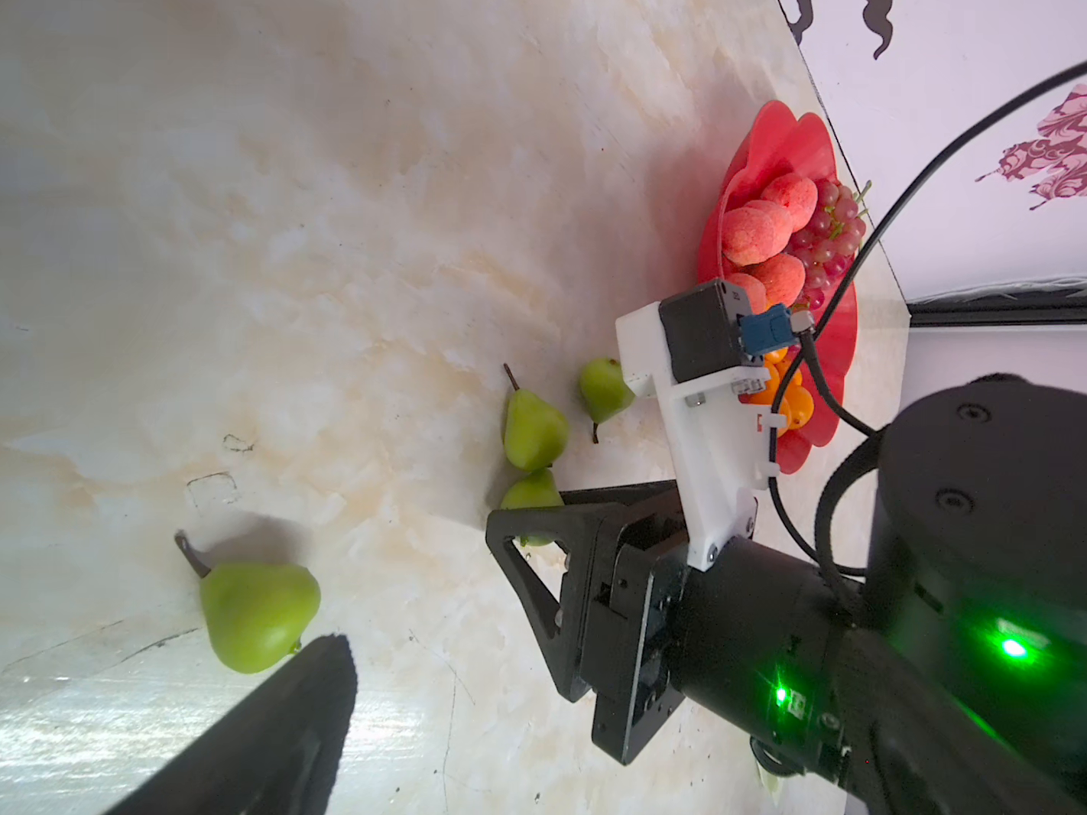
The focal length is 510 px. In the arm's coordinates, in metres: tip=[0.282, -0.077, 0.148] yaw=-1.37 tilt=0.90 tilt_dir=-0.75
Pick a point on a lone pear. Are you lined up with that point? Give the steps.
Lone pear: pixel (259, 616)
Where the gripper would land, going straight down: (316, 523)
Gap right in the image ~ -0.025 m
Gap up in the image ~ -0.017 m
Image right, in the arm's axes = (cos(yaw), sin(yaw)) = (cos(-1.37), sin(-1.37)) = (0.199, -0.980)
Image up, in the arm's axes = (-sin(yaw), cos(yaw)) = (0.980, 0.199)
Move = gap right * image right + gap up * image up = -0.025 * (0.199, -0.980) + (-0.017) * (0.980, 0.199) = (-0.022, 0.021) m
Goal = tip + move = (0.282, -0.077) + (-0.022, 0.021) = (0.260, -0.056) m
Distance to move = sqrt((-0.022)**2 + 0.021**2) = 0.030 m
Lined up (within 0.02 m)? 0.030 >= 0.02, so no
